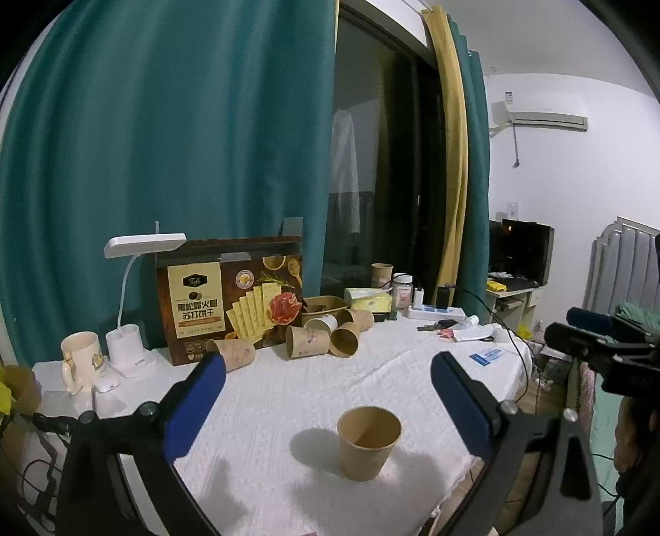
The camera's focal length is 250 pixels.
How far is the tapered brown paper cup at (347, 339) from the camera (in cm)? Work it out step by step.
Actual size ≈ 6.7 cm
Edge pixels: (330, 339), (358, 339)
Size in pixels = 358 - 330 = 28 px
Depth = focal length * actual size / size in pixels = 250 * 6.7 / 28 = 59.8 cm
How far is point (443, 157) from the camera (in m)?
1.155
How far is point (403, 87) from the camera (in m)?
1.173
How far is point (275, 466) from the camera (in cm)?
26.5
